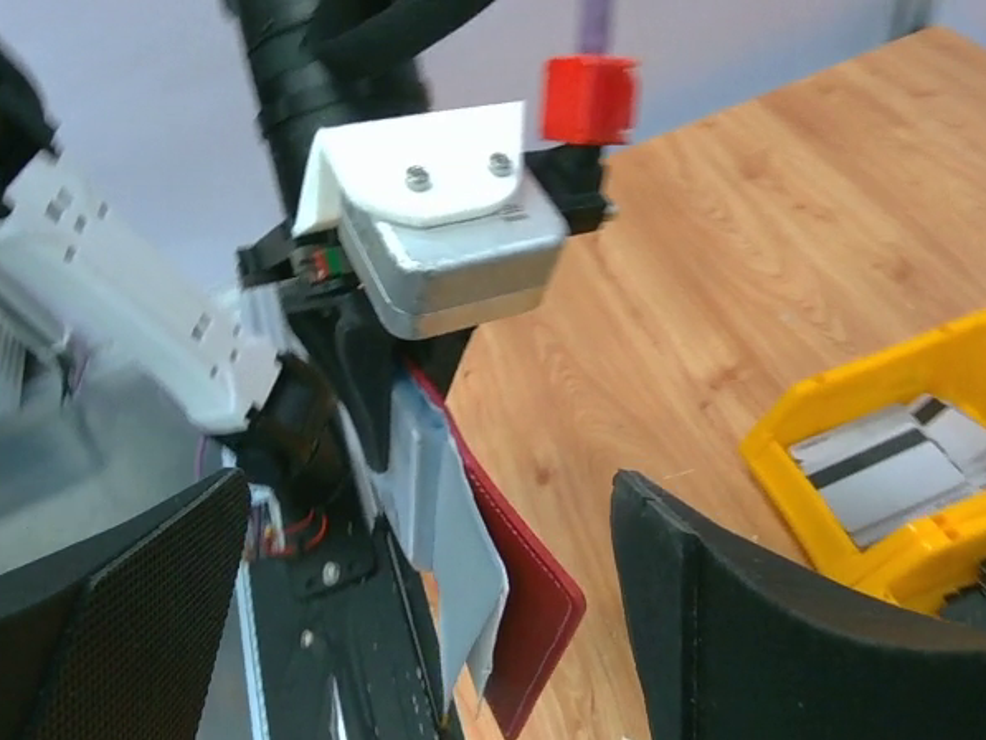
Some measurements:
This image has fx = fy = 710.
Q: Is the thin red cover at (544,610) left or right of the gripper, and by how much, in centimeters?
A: Around 3.1 centimeters right.
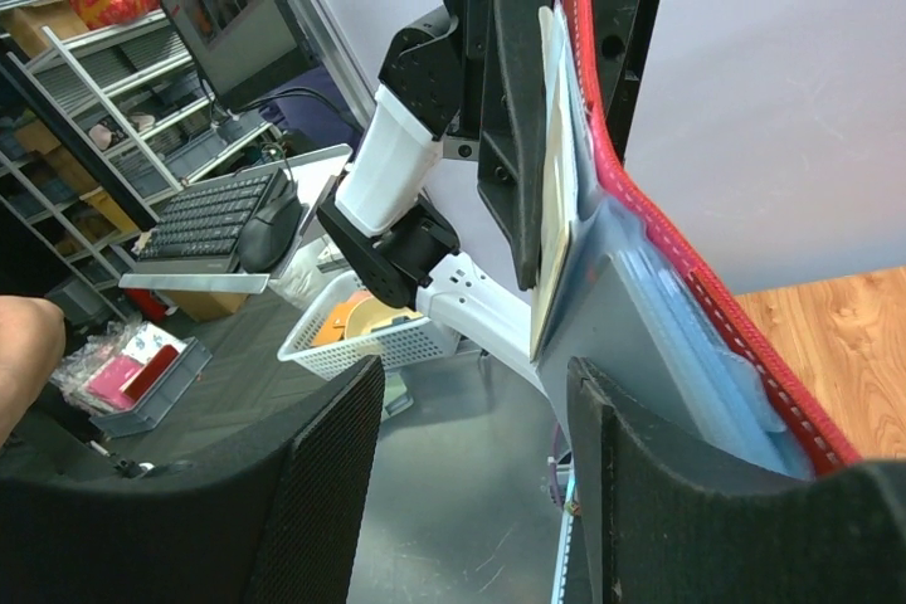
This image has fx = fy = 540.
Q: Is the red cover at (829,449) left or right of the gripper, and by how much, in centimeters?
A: Around 6.0 centimeters right.
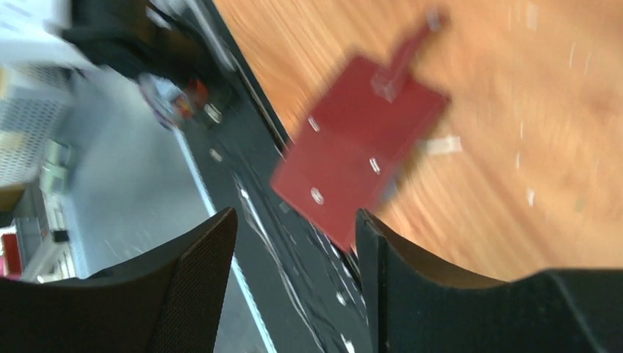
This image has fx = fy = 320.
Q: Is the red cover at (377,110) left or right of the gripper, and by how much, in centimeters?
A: Around 6.3 centimeters right.
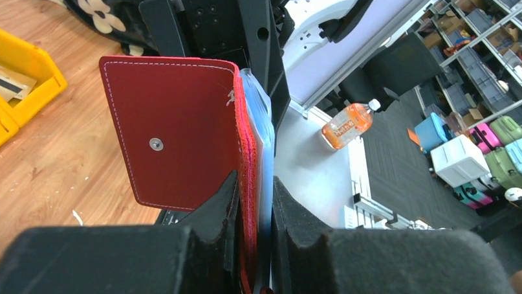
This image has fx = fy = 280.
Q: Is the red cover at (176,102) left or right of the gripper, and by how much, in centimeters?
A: Around 4.3 centimeters left.
